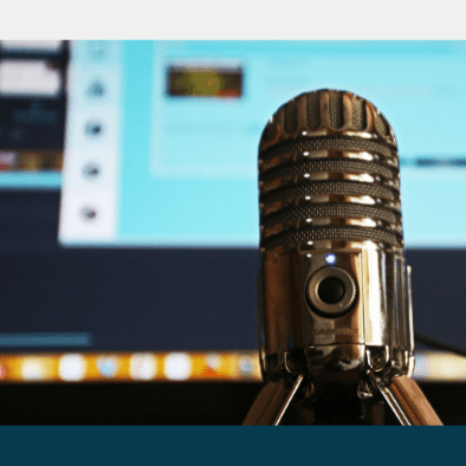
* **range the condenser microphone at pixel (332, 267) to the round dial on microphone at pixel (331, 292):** 0.9 centimeters.
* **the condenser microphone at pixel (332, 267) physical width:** 5.5 centimeters.
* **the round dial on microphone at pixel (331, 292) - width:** 1.9 centimeters.
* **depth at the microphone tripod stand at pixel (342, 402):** 39.5 centimeters.
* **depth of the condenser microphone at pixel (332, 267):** 38.5 centimeters.
